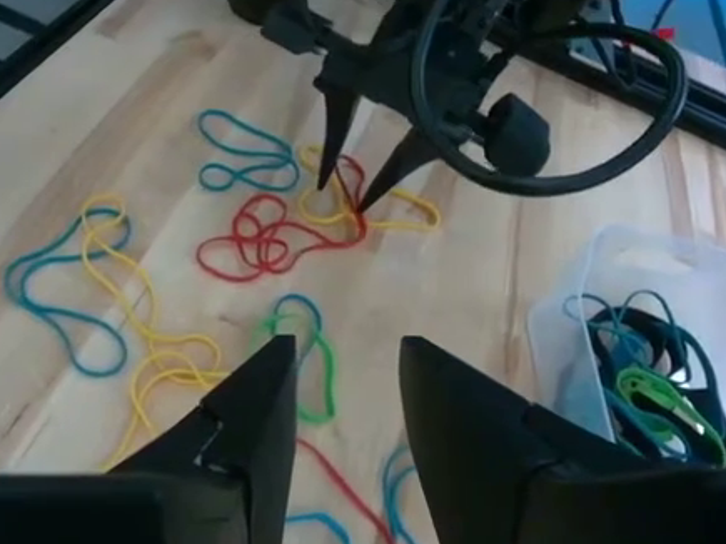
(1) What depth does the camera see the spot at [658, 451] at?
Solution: Approx. 32.2 cm.
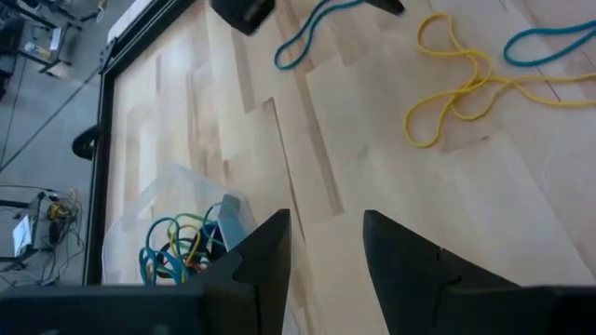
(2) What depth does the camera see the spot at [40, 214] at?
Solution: Approx. 270.5 cm.
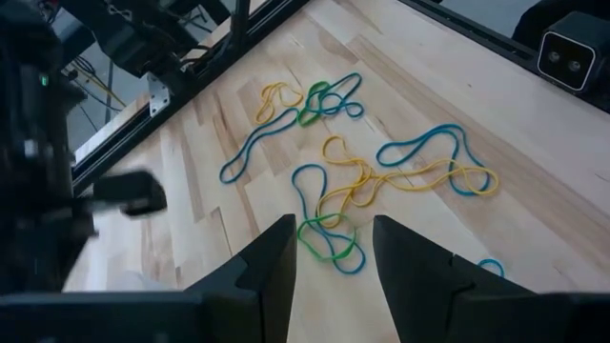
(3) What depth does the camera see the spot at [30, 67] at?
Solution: Approx. 24.9 cm.
